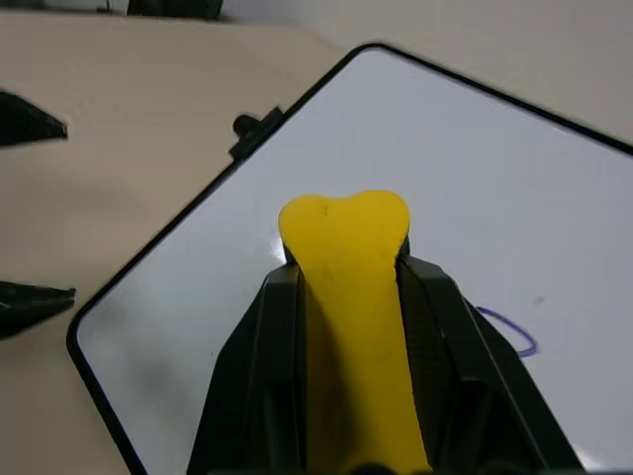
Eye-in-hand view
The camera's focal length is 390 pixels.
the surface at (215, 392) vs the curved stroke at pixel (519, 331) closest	The surface at (215, 392).
